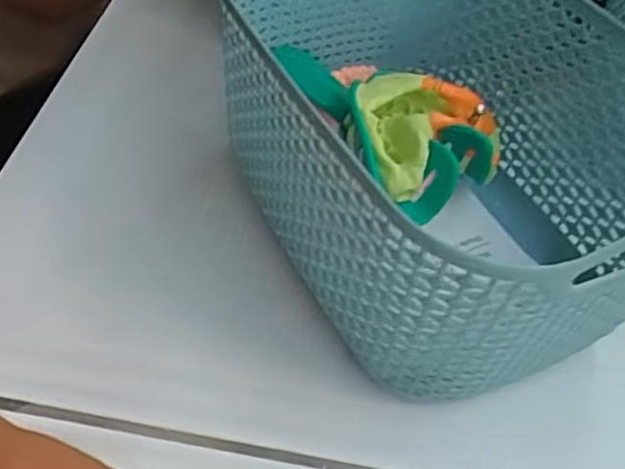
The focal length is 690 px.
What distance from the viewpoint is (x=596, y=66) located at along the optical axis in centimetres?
24.5

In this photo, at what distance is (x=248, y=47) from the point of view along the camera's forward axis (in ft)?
0.71

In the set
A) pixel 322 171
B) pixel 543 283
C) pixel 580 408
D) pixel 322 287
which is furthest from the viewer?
pixel 580 408

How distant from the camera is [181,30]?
0.35 meters

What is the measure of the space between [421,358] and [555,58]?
0.425ft

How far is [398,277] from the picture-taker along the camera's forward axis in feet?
0.59

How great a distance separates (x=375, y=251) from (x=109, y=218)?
145 mm

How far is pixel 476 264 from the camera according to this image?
6.28 inches

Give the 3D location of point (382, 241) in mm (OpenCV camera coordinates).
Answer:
(18, 2, 178)

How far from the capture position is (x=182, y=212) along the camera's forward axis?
0.28 m

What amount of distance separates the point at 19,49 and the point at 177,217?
399mm

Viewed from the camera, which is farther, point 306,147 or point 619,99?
point 619,99

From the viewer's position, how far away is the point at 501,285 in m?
0.16

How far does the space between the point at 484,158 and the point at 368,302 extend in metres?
0.09

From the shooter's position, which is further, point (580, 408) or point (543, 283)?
point (580, 408)

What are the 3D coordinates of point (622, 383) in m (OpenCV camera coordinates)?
(0.156, 0.075, 0.356)

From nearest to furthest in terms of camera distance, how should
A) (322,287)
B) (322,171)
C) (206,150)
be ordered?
(322,171) < (322,287) < (206,150)

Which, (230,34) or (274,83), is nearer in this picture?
(274,83)

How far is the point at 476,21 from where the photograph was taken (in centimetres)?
28.6

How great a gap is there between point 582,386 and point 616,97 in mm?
180

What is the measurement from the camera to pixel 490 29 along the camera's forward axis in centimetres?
28.0

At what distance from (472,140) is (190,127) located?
0.399 feet

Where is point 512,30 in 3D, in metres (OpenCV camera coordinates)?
(0.077, -0.079, 0.271)
